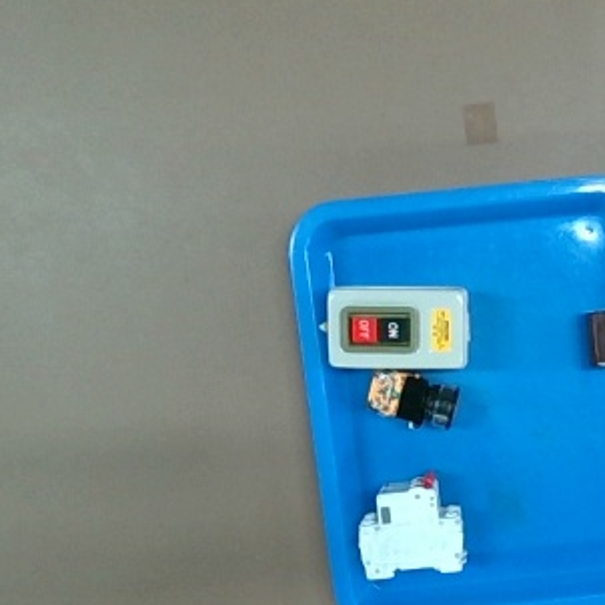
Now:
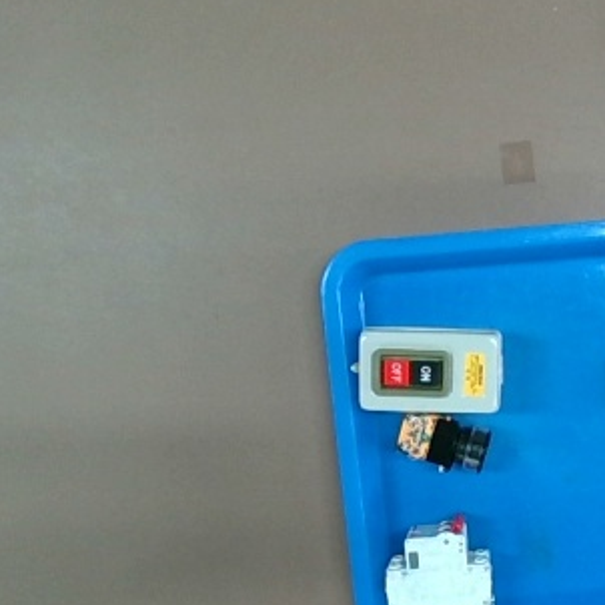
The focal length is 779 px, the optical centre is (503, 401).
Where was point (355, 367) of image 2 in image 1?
[324, 326]
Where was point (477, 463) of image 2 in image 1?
[446, 420]
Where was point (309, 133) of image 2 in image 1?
[274, 96]
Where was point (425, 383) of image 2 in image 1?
[393, 339]
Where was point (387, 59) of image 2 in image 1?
[350, 22]
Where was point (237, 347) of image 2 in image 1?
[207, 310]
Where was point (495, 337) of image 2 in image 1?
[461, 294]
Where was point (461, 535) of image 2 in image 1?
[432, 490]
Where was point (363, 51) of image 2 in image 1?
[326, 14]
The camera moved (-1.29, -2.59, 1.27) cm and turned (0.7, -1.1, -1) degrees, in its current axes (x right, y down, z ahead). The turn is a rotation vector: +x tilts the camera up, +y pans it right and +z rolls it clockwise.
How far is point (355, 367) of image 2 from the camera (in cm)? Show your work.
Same point in image 1: (324, 326)
Lens distortion: small
Without the rotation = (324, 326) rotated by (-0.7, 1.1, 1) degrees = (341, 333)
Shift in y = 333 - 367 = -34 px
Pixels from centre = 333 - 401 = -68 px
Depth = (focal length * move down - pixels from centre * move ahead) / shift = (779 * (-2.59) - (-68) * 1.27) / (-34) = (-2017.61 - (-86.36)) / (-34) = -1931.25 / (-34) = 56.8 cm
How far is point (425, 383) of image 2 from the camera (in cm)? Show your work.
Same point in image 1: (393, 339)
Lens distortion: small
Without the rotation = (393, 339) rotated by (-0.7, 1.1, 1) degrees = (409, 347)
Shift in y = 347 - 383 = -36 px
Pixels from centre = 347 - 401 = -54 px
Depth = (focal length * move down - pixels from centre * move ahead) / shift = (779 * (-2.59) - (-54) * 1.27) / (-36) = (-2017.61 - (-68.58)) / (-36) = -1949.03 / (-36) = 54.1 cm
